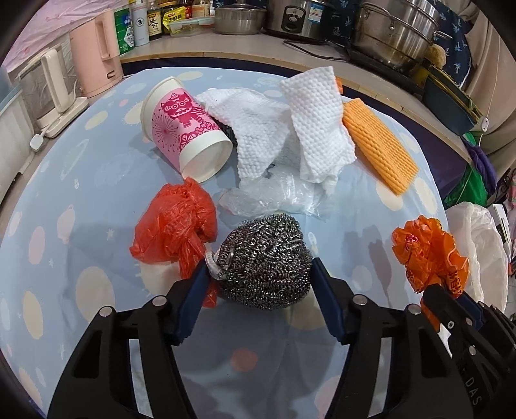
**Question:** If a vertical crop line were drawn between the steel wool scourer and the tipped pink paper cup, which side, left or right, should you keep to retain the steel wool scourer?
**Answer:** right

**Question:** When the steel wool scourer is pulled away from the tipped pink paper cup, which side of the steel wool scourer goes last, left or right?
**Answer:** left

